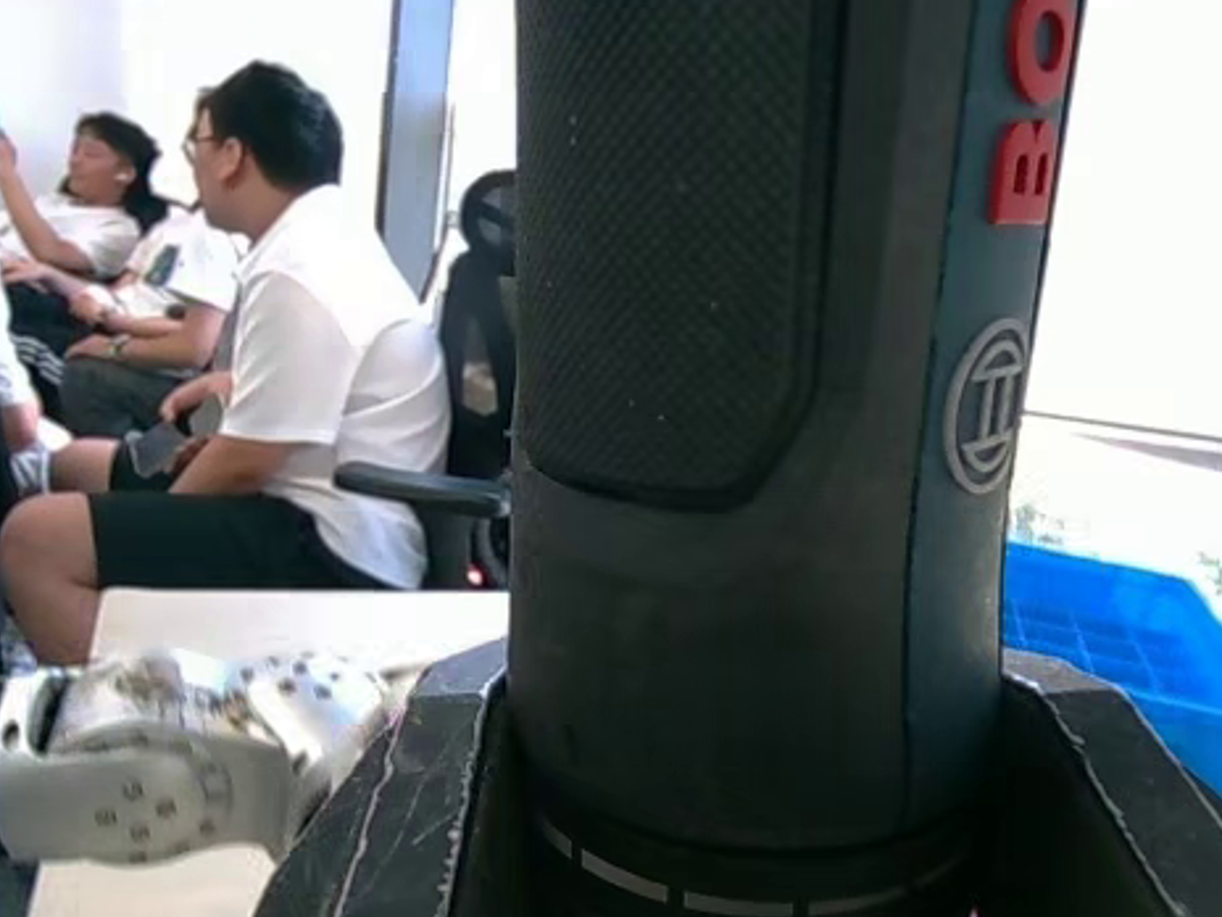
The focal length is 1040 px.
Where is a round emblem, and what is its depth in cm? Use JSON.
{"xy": [986, 407], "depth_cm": 6.4}
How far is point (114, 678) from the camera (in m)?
0.339
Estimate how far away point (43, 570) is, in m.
1.266
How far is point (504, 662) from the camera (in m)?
0.084
